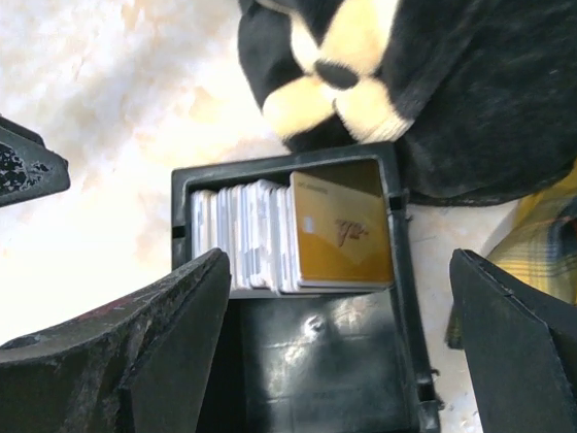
From the camera's perspective, does the hand sit right or left of the black tray @ <279, 166>?
Answer: Right
Say the robot moves its gripper 4 inches forward in the direction it's pointing. Would the fingertips end up short of where they'd be level with the gold card @ <342, 228>? Return a boolean.
Answer: False
